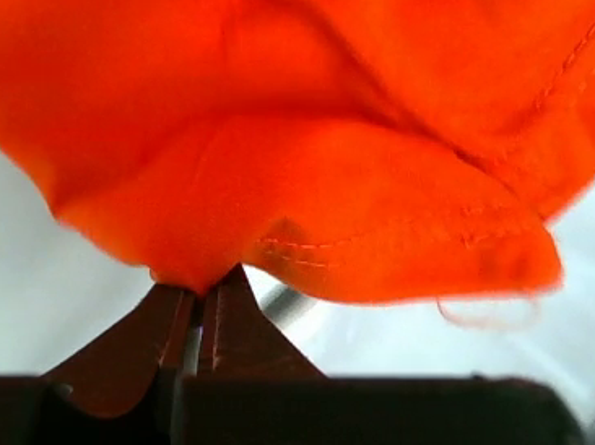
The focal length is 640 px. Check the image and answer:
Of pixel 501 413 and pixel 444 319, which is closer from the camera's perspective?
pixel 501 413

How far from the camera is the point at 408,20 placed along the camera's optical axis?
0.169 metres

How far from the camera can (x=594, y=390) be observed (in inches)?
22.90

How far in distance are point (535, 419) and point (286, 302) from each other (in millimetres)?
283

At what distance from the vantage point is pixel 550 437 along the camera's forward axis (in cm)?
3.4

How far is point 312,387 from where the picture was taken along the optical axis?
3.5 centimetres

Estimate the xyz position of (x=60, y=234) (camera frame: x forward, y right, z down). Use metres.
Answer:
(0.231, -0.088, 0.005)

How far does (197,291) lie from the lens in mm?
117

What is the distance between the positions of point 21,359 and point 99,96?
139 millimetres

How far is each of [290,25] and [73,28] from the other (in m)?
0.058

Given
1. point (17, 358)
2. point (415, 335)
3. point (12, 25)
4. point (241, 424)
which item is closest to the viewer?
point (241, 424)

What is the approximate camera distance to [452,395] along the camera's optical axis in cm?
3.5

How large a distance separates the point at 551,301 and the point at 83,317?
1.031 ft

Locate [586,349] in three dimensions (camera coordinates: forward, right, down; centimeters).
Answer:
(52.2, 22.2, 9.8)

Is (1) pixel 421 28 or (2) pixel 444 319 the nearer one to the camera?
(1) pixel 421 28

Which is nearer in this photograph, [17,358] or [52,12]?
[52,12]

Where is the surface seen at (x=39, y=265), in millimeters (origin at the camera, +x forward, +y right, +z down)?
(234, -98, 16)

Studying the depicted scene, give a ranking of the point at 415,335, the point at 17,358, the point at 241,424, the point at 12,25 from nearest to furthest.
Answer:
1. the point at 241,424
2. the point at 12,25
3. the point at 17,358
4. the point at 415,335

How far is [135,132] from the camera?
0.168 m

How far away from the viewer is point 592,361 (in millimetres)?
542

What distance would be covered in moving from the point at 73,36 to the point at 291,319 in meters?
0.190

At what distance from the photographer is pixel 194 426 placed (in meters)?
0.034

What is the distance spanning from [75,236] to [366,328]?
17.8cm
